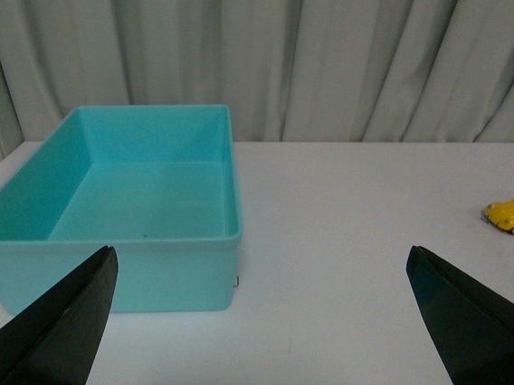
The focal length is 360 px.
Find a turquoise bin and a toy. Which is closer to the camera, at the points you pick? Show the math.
Turquoise bin: pixel (148, 178), depth ~ 59.6 cm
Toy: pixel (500, 214), depth ~ 49.1 cm
Compare the depths: 49.1 < 59.6
Closer to the camera: toy
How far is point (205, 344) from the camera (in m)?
0.346
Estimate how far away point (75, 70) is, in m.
0.594
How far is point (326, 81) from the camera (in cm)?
59.7
